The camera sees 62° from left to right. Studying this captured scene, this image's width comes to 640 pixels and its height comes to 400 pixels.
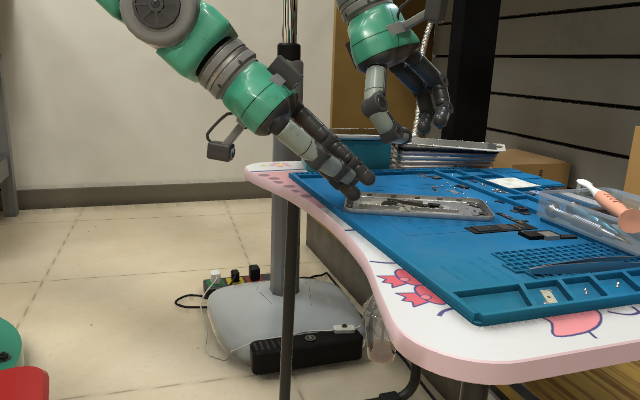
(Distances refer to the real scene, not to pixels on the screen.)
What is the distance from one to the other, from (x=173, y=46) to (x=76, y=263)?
127.3cm

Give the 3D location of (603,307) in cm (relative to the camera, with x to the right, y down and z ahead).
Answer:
(19.4, 7.3, 36.1)

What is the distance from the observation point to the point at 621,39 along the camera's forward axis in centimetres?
108.2

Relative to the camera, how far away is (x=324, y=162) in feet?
1.696

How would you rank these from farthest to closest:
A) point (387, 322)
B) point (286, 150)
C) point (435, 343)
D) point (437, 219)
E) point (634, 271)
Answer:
point (286, 150) → point (437, 219) → point (634, 271) → point (387, 322) → point (435, 343)

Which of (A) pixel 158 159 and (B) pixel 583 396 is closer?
(B) pixel 583 396

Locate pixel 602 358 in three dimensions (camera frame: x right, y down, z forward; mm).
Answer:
(168, 94, 315)

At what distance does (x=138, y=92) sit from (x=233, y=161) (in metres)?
0.477

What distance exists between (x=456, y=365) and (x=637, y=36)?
3.347 feet

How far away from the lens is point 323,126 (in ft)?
1.816

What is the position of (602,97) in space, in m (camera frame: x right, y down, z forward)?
(0.605, -0.220, 1.133)

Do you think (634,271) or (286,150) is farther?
(286,150)

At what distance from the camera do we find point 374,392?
3.299 ft

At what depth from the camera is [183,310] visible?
51.33 inches

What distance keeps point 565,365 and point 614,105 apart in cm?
98.8

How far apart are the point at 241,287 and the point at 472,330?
3.329 feet

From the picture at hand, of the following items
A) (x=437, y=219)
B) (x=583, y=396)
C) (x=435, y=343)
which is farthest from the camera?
(x=583, y=396)

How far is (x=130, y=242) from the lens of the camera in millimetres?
1764

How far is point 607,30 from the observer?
3.652 ft

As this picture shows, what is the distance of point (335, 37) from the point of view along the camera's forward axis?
1.655 meters

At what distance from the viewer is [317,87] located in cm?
234.7

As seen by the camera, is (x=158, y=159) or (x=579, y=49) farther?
(x=158, y=159)

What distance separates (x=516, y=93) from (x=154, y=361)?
1.095m
